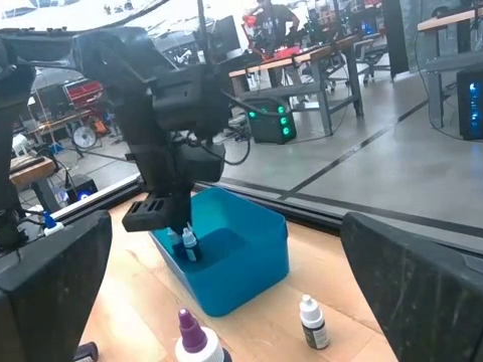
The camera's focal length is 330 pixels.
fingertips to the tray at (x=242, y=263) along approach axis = 19.5 cm
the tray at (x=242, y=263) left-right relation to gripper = Right
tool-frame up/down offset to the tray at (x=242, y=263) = 15.0 cm down
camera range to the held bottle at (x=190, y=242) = 46.3 cm
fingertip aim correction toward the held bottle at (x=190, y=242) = 1.7 cm to the left, 19.2 cm down
